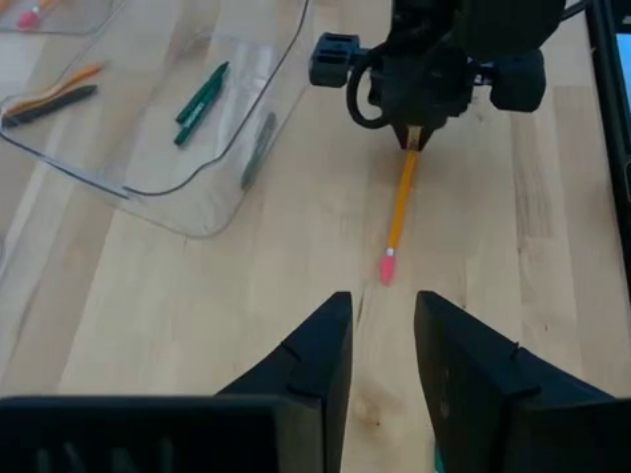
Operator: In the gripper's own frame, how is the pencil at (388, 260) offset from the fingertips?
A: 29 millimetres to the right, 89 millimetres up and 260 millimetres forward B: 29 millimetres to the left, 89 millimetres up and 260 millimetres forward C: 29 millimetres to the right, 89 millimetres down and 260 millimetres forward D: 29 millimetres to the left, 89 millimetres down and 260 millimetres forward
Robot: C
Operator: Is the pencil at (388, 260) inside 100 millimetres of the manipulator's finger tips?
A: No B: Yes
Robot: A
